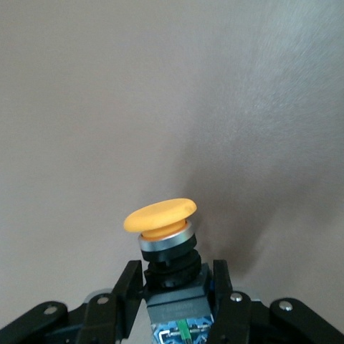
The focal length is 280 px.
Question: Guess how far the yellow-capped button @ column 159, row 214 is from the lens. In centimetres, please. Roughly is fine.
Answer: Approximately 14 centimetres.

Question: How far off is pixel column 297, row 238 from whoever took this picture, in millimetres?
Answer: About 170 millimetres from the camera.

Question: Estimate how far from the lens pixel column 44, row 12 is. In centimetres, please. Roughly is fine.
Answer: I'd say 21 centimetres.

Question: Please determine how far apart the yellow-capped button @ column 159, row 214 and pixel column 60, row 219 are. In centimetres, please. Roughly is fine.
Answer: 12 centimetres or so.

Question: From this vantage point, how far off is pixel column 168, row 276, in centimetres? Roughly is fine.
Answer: The camera is 14 centimetres from pixel column 168, row 276.

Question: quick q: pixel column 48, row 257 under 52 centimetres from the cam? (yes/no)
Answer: yes

